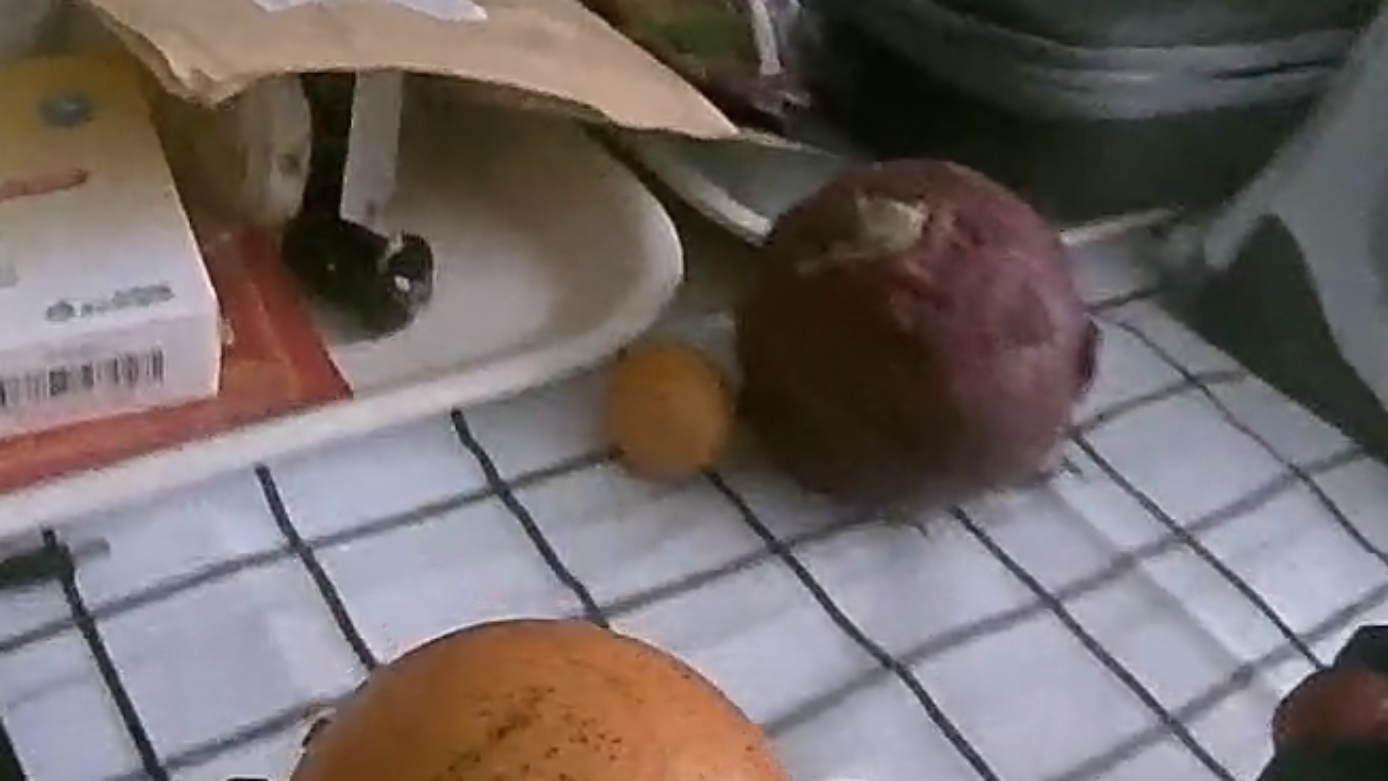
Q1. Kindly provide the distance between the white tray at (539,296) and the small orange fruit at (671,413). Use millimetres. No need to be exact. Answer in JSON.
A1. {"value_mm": 62}

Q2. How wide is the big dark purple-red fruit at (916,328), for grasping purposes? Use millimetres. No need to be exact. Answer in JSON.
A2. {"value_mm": 78}

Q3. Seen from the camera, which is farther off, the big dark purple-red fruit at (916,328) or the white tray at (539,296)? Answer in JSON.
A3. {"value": "white tray"}

